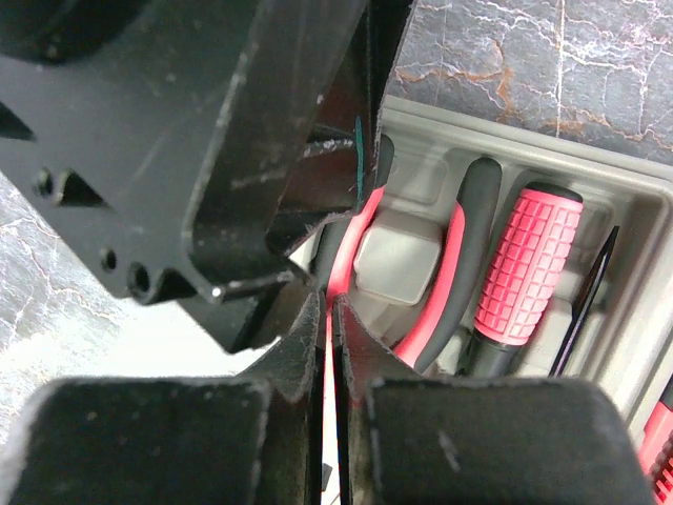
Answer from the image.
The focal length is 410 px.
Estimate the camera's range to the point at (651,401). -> The camera's distance to the point at (651,401) comes out to 139 mm.
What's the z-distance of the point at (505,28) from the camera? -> From where the picture was taken, the point at (505,28) is about 146 mm away.
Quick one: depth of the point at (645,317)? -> From the lens, the point at (645,317) is about 134 mm away.
